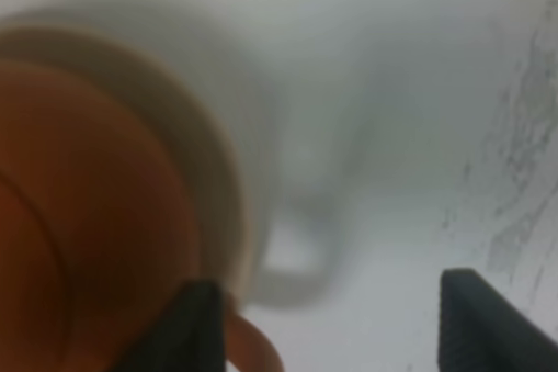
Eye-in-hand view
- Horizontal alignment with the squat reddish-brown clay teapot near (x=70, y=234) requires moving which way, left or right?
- left
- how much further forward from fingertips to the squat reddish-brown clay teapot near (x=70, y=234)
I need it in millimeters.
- roughly 8mm
